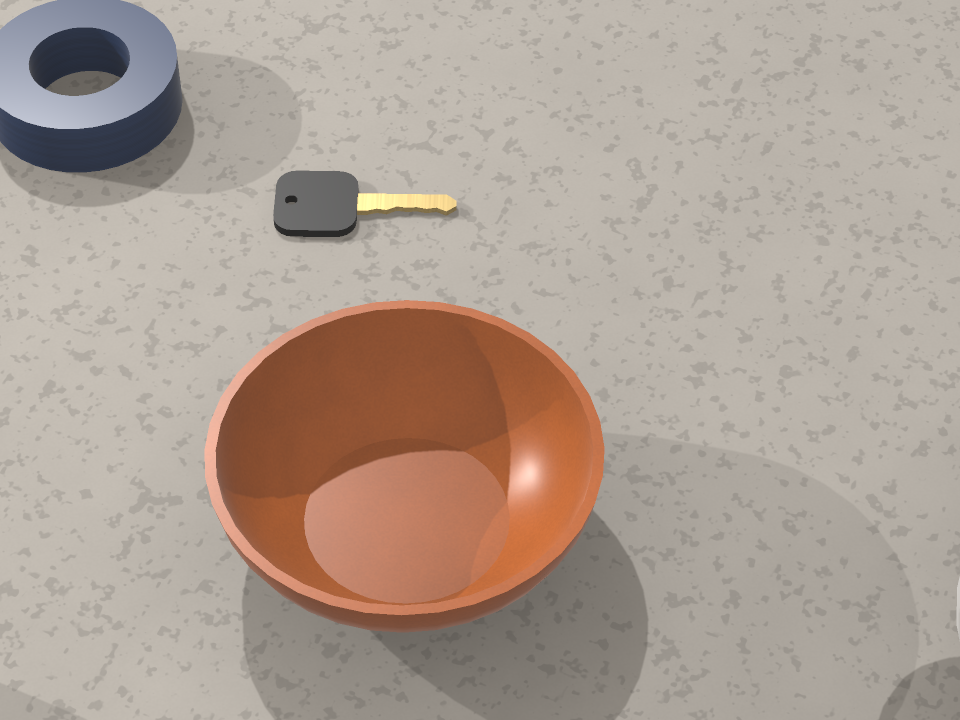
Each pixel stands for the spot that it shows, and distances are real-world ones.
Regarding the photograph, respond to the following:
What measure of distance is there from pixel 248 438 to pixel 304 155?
0.437ft

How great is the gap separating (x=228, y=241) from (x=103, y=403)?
2.83 inches

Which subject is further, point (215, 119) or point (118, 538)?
point (215, 119)

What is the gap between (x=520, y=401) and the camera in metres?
0.681

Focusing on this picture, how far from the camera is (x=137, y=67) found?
2.520 feet

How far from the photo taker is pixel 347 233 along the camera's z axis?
747mm

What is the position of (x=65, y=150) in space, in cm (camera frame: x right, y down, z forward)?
(-12.9, -6.5, 75.7)

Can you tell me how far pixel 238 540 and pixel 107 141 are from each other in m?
0.180

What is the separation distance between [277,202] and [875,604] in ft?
0.740

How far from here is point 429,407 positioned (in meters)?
0.691

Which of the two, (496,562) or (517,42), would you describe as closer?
(496,562)

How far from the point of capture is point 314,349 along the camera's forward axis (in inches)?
26.80

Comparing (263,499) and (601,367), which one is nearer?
(263,499)

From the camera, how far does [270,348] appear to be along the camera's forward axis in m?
0.671

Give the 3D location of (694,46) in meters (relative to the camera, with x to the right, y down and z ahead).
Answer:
(0.071, -0.104, 0.803)

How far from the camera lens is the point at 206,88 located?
0.789 m

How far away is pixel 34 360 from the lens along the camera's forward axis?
714 mm

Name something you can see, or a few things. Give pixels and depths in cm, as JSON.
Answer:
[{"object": "key", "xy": [339, 203], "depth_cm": 75.2}]
